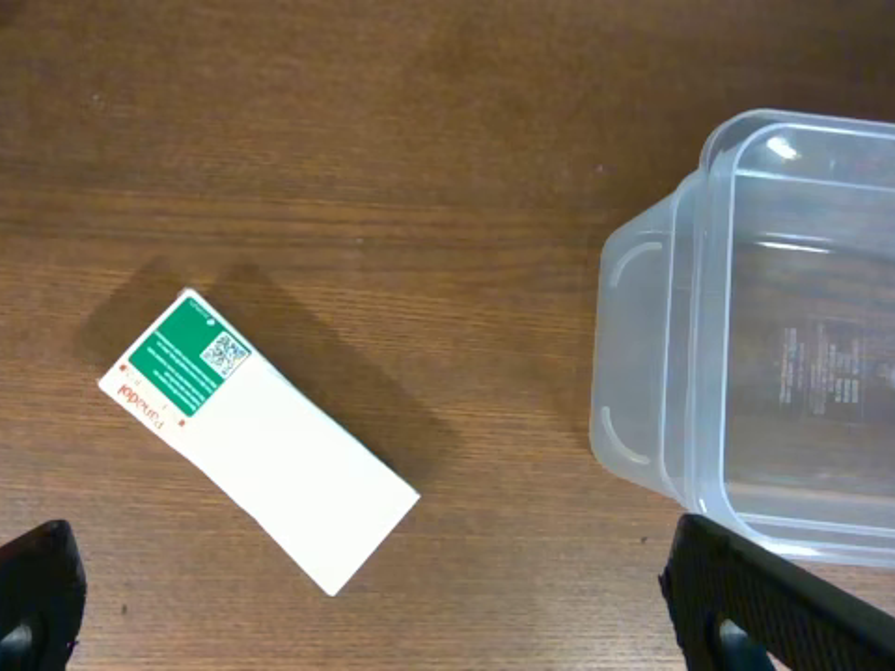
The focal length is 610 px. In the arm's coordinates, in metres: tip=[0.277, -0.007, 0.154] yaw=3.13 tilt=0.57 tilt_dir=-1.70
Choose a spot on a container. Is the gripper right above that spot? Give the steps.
Container: at (782, 412)
Where the gripper would land: (350, 464)
Offset right in the image ~ 0.200 m
Offset up in the image ~ 0.020 m
Image right, in the arm's axes = (cos(yaw), sin(yaw)) = (cos(3.13), sin(3.13)) = (-1.000, 0.012)
Image up, in the arm's axes = (-sin(yaw), cos(yaw)) = (-0.012, -1.000)
Move = offset right * image right + offset up * image up = 0.200 * (-1.000, 0.012) + 0.020 * (-0.012, -1.000) = (-0.200, -0.018) m
Goal = tip + move = (0.277, -0.007) + (-0.200, -0.018) = (0.077, -0.025) m
Distance to move = sqrt((-0.200)**2 + (-0.018)**2) = 0.201 m
Lined up (within 0.02 m)? 0.201 >= 0.02, so no
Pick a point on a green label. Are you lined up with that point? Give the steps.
Green label: at (189, 355)
Where the gripper would land: (350, 464)
Offset right in the image ~ -0.061 m
Offset up in the image ~ 0.040 m
Image right, in the arm's axes = (cos(yaw), sin(yaw)) = (cos(3.13), sin(3.13)) = (-1.000, 0.012)
Image up, in the arm's axes = (-sin(yaw), cos(yaw)) = (-0.012, -1.000)
Move = offset right * image right + offset up * image up = -0.061 * (-1.000, 0.012) + 0.040 * (-0.012, -1.000) = (0.061, -0.041) m
Goal = tip + move = (0.277, -0.007) + (0.061, -0.041) = (0.338, -0.048) m
Distance to move = sqrt(0.061**2 + (-0.041)**2) = 0.073 m
Lined up (within 0.02 m)? 0.073 >= 0.02, so no
